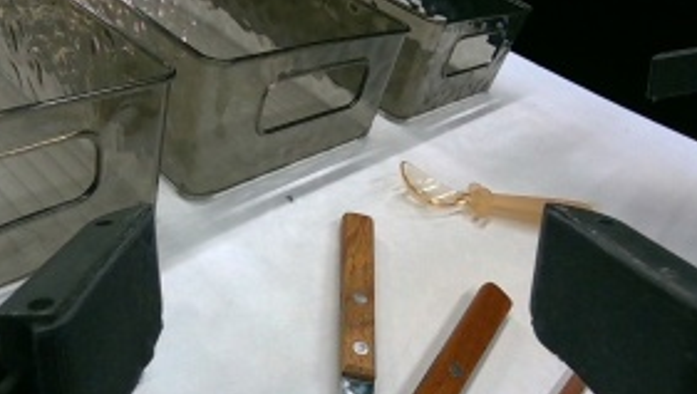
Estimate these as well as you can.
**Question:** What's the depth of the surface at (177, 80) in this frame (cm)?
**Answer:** 23.1 centimetres

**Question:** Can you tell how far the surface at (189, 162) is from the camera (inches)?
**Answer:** 9.9 inches

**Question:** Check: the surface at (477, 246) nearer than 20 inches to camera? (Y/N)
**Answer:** Y

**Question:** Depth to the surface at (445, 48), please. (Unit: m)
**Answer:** 0.375 metres

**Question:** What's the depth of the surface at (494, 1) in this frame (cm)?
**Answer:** 46.7 centimetres

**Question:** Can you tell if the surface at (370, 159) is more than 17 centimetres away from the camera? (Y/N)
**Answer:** Y

